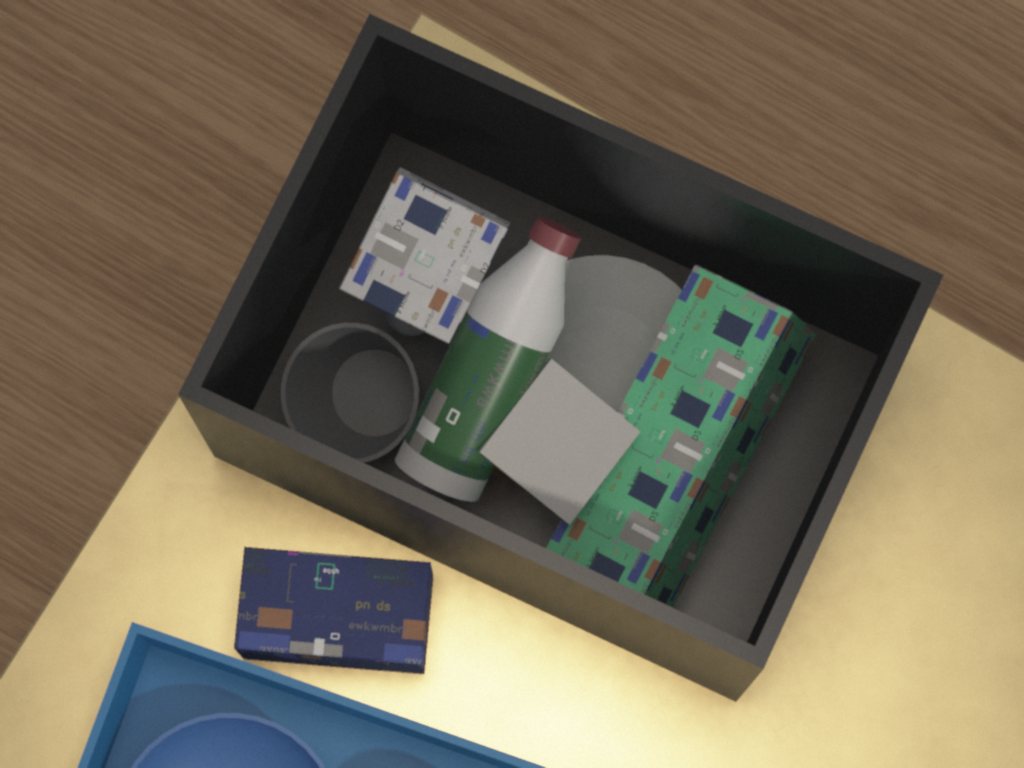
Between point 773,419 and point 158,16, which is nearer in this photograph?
point 773,419

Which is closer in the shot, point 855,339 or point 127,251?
point 855,339

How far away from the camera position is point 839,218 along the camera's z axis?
2.768 m

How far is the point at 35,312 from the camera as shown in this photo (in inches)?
108.33

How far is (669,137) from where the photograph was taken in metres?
2.783

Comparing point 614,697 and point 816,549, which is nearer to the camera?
point 816,549

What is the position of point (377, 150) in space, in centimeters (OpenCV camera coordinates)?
(-9.0, -15.6, 201.3)

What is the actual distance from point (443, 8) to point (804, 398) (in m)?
0.920

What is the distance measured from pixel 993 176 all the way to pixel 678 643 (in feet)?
3.538

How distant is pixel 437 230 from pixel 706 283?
0.176m

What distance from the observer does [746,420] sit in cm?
188.3

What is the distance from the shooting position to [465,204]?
184.4cm

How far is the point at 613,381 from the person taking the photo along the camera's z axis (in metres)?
1.979

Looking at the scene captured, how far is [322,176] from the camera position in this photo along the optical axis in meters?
1.858

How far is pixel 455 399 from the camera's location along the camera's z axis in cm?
184.3

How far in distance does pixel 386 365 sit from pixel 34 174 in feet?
2.902

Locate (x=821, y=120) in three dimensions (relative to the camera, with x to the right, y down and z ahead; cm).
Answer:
(28.6, -24.4, 278.6)

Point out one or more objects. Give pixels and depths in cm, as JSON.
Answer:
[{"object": "box", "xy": [334, 610], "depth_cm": 190.4}]
